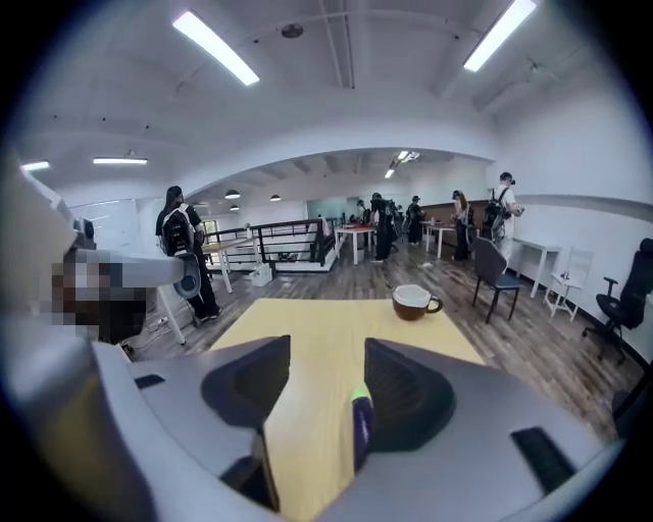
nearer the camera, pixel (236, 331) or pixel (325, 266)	pixel (236, 331)
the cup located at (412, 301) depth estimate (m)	0.37
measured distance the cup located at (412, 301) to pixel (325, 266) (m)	2.79
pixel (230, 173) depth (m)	2.81
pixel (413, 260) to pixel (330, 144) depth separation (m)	1.07
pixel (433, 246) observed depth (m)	4.88
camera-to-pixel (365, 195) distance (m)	5.59
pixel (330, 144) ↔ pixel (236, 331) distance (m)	3.11
